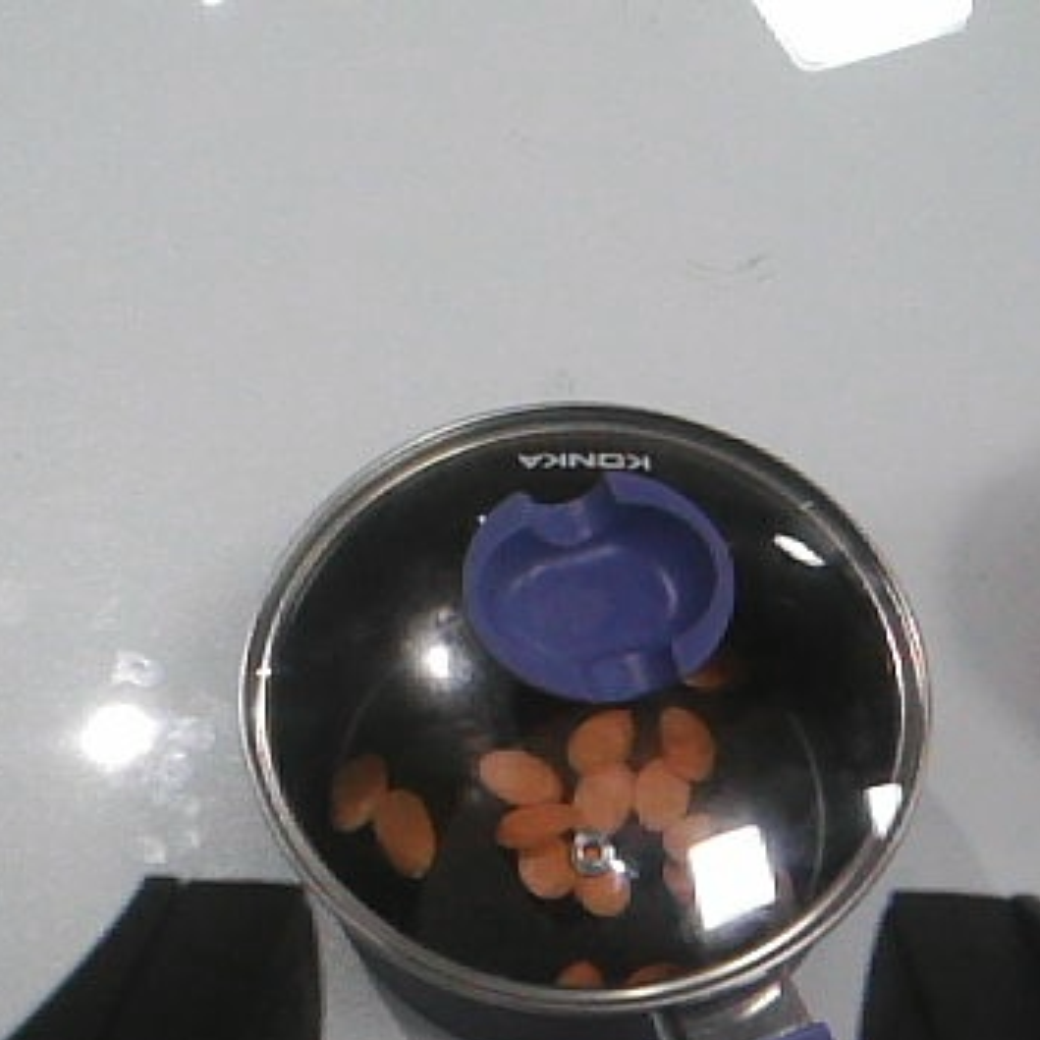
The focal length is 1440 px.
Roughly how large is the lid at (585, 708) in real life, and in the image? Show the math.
Real span: about 17.1 cm
Endpoints: (246, 708), (926, 708)
Apparent span = 926 - 246 = 680 px
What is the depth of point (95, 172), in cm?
57.3
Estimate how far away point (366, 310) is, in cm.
54.3
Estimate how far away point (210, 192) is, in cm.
57.0
